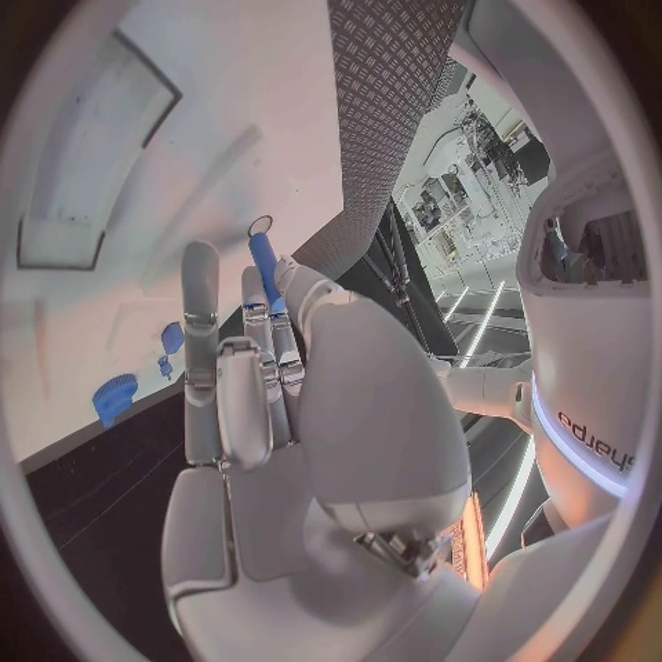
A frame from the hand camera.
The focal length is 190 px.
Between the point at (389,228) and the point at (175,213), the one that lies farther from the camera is the point at (389,228).
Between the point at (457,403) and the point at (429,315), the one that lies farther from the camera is the point at (429,315).
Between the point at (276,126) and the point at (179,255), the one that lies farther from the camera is the point at (179,255).
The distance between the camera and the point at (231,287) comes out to eighteen centimetres.
